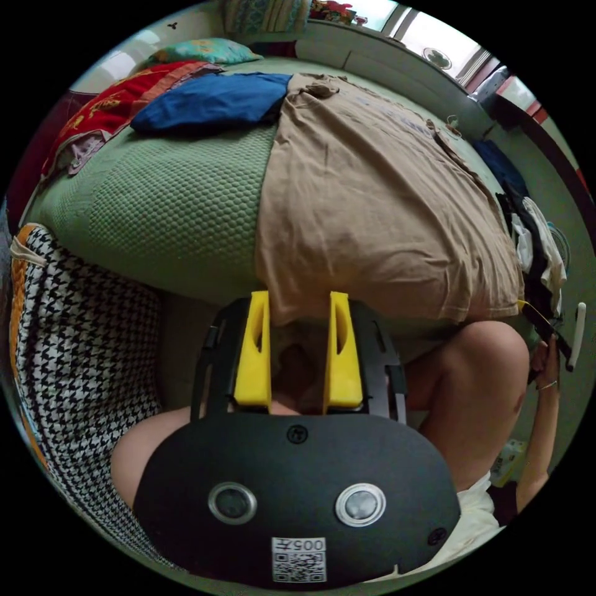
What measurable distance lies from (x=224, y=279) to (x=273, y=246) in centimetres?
6.2

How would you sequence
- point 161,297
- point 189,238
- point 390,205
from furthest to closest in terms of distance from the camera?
1. point 161,297
2. point 390,205
3. point 189,238

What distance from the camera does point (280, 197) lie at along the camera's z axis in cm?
14.1

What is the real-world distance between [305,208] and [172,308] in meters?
0.560

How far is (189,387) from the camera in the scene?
470mm

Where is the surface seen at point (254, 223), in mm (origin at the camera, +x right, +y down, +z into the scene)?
(-41, -67, 140)

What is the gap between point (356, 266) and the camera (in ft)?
0.524

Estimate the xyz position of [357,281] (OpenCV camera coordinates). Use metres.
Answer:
(0.056, -0.019, 0.167)

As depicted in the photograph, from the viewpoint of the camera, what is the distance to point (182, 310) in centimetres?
49.6

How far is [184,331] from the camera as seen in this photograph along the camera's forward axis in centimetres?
49.2

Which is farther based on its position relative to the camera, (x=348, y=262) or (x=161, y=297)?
(x=161, y=297)

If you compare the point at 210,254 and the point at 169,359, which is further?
the point at 169,359

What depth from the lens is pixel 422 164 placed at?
0.198 m

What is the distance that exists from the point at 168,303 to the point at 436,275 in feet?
2.233

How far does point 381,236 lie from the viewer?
0.522 feet

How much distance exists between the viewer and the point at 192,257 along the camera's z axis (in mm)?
144

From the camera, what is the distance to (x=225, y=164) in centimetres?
13.4

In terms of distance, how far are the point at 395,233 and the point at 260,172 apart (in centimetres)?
15.2

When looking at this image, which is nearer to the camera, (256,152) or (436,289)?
(256,152)

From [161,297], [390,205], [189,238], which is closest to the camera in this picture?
[189,238]

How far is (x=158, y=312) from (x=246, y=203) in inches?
19.93

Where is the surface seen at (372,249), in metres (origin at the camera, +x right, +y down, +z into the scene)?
(0.069, -0.050, 0.158)

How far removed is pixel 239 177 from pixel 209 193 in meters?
0.032
